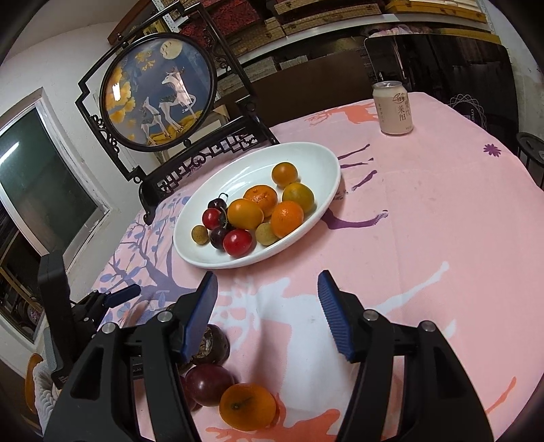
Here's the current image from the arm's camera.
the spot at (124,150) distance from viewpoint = 115.3 centimetres
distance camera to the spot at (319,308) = 16.2 centimetres
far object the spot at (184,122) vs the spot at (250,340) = the spot at (184,122)
